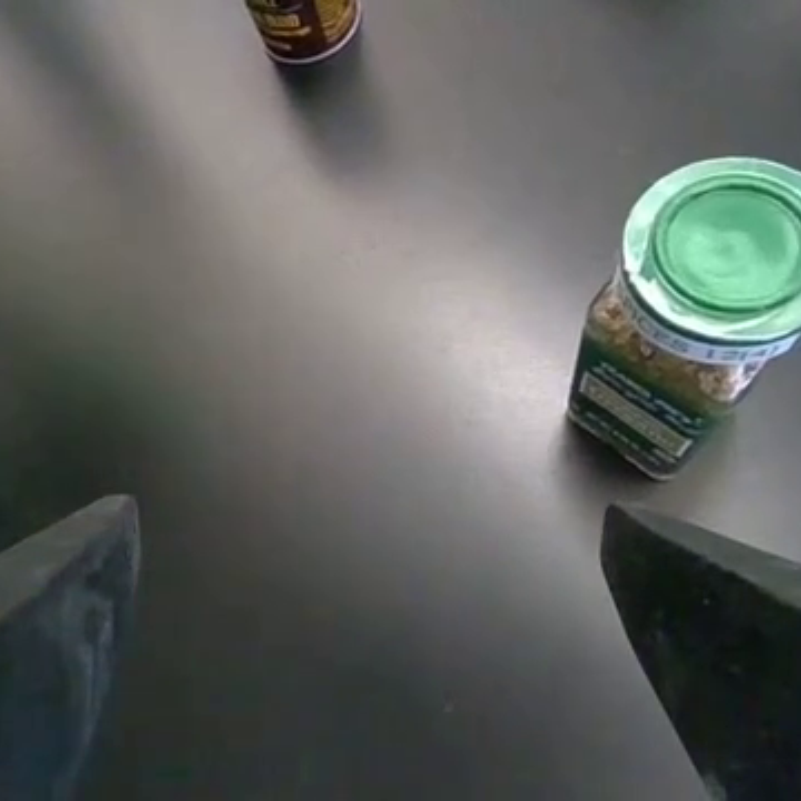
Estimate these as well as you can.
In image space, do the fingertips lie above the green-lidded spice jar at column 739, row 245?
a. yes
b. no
b.
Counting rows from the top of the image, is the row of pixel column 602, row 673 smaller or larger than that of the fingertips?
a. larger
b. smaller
a.
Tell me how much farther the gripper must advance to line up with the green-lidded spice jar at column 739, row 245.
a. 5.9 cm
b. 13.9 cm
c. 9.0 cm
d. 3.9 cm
a.
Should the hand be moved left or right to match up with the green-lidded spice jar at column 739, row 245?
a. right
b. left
a.
